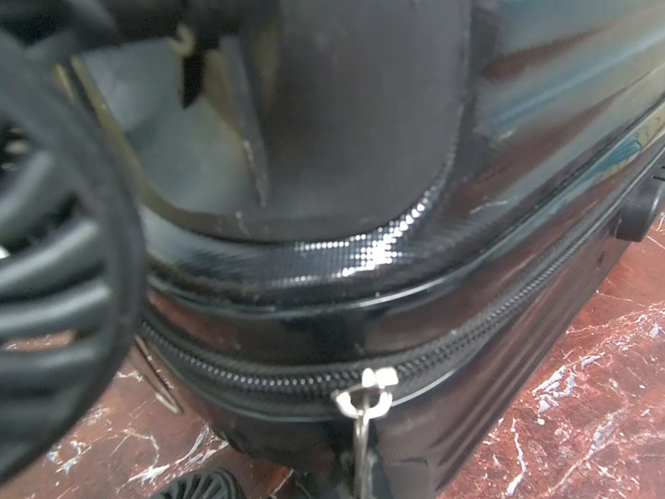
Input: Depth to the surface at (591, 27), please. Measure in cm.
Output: 8.4 centimeters
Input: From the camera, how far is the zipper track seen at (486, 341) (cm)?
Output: 10.2 centimeters
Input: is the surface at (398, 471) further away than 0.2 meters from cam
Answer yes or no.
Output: no
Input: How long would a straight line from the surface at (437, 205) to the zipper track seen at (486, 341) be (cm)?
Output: 5.0 centimeters
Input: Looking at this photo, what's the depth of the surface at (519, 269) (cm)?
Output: 9.9 centimeters
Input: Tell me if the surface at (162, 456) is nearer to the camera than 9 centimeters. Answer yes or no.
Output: no
